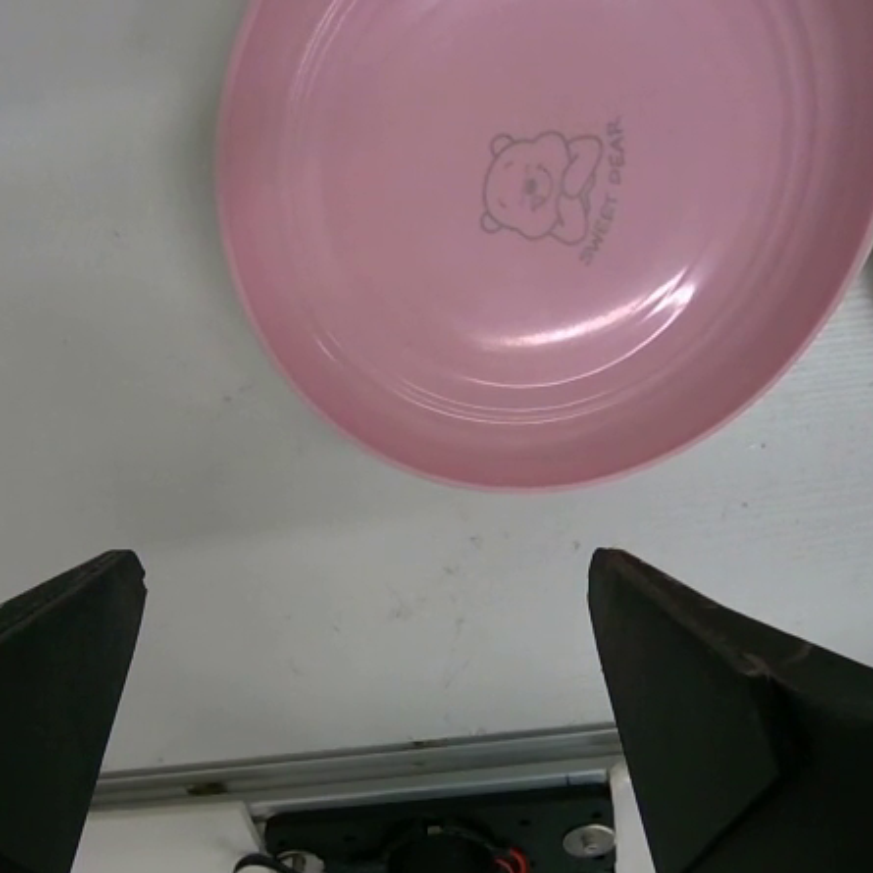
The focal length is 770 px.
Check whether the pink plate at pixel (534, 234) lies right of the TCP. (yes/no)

Yes.

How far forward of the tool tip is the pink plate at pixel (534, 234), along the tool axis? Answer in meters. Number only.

0.140

